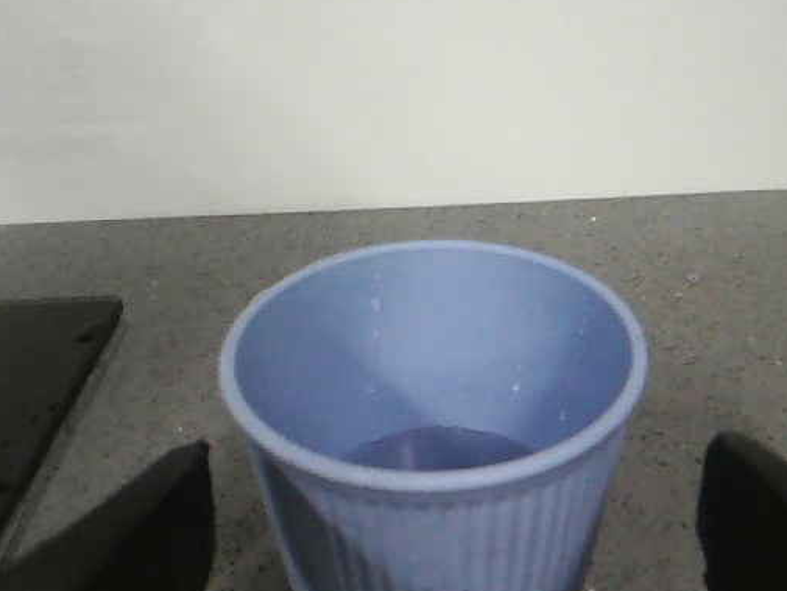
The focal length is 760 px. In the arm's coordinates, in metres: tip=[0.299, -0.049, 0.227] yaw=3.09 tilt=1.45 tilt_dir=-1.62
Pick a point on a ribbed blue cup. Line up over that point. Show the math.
Ribbed blue cup: pixel (437, 554)
Where the gripper would land: (469, 499)
Offset right in the image: about -0.006 m
Offset up in the image: about 0.005 m (as if seen from straight overhead; perspective puts the point's pixel below the landing spot)
Image right, in the arm's axes = (cos(yaw), sin(yaw)) = (cos(3.09), sin(3.09)) = (-0.999, 0.052)
Image up, in the arm's axes = (-sin(yaw), cos(yaw)) = (-0.052, -0.999)
Move = offset right * image right + offset up * image up = -0.006 * (-0.999, 0.052) + 0.005 * (-0.052, -0.999) = (0.006, -0.005) m
Target = tip + move = (0.299, -0.049) + (0.006, -0.005) = (0.305, -0.054) m
Length of the move = sqrt(0.006^2 + (-0.005)^2) = 0.008 m
Lined up already (within 0.02 m)? 0.008 < 0.02, so yes
